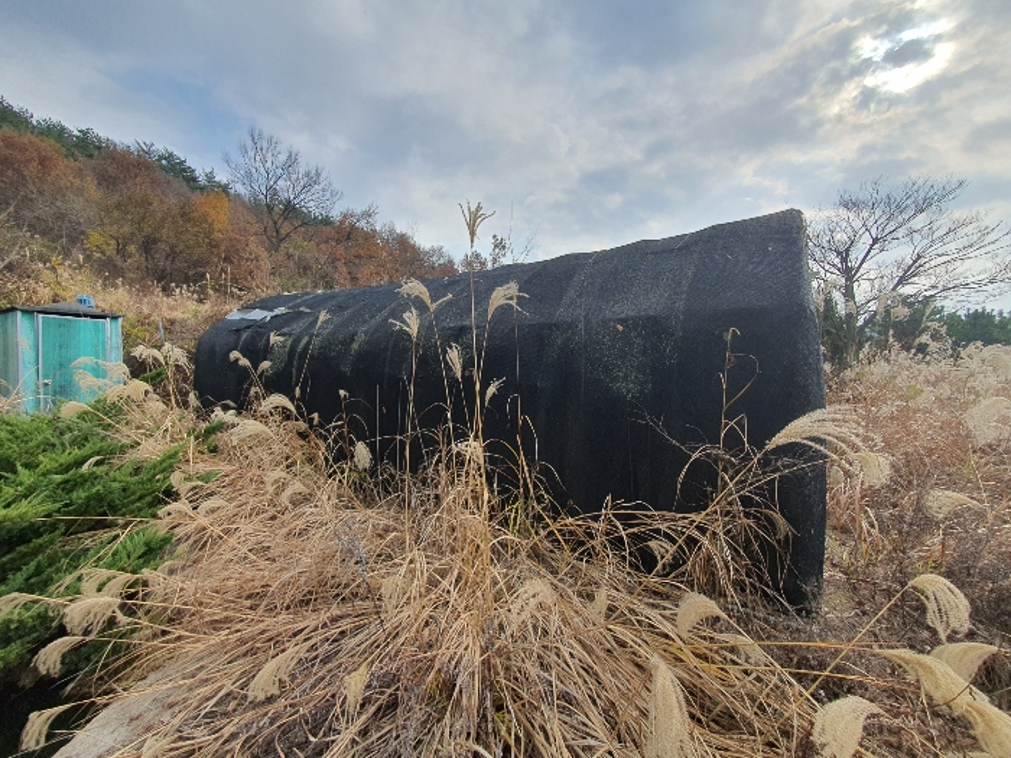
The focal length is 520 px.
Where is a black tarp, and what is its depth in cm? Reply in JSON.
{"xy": [576, 363], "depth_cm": 473.4}
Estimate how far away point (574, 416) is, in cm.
468.3
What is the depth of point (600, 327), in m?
4.685
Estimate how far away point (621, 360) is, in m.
4.479
